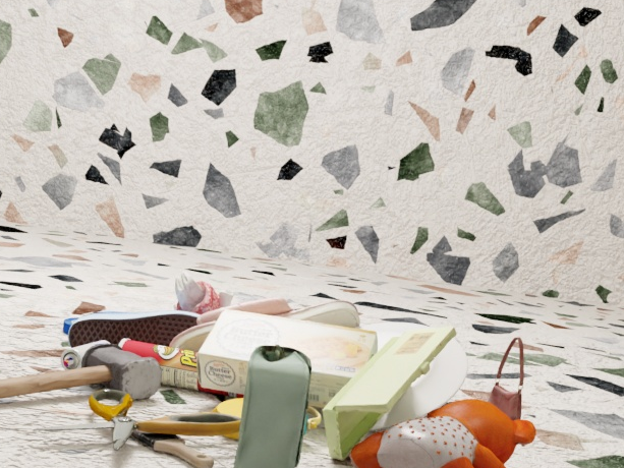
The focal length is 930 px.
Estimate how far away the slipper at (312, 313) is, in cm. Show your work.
Opposite edges: (172, 339), (359, 311)
Real span across the line of sight ~ 26.4 cm
Span in pixels = sqrt((359 - 172)**2 + (339 - 311)**2) = 189 px
Distance from the camera = focal length * real span / span in pixels = 930 * 26.4 / 189 = 129.9 cm
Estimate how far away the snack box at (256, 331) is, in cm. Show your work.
Opposite edges: (200, 345), (361, 367)
Real span across the line of sight ~ 20.2 cm
Span in pixels = sqrt((361 - 200)**2 + (367 - 345)**2) = 162 px
Distance from the camera = focal length * real span / span in pixels = 930 * 20.2 / 162 = 116.0 cm
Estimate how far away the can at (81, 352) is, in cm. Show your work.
Opposite edges: (61, 357), (114, 346)
Real span across the line of sight ~ 7.4 cm
Span in pixels = sqrt((114 - 61)**2 + (357 - 346)**2) = 54 px
Distance from the camera = focal length * real span / span in pixels = 930 * 7.4 / 54 = 127.4 cm
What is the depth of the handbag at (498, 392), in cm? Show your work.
Opposite edges: (517, 337), (510, 419)
Real span across the line of sight ~ 11.5 cm
Span in pixels = sqrt((517 - 510)**2 + (419 - 337)**2) = 82 px
Distance from the camera = focal length * real span / span in pixels = 930 * 11.5 / 82 = 130.4 cm
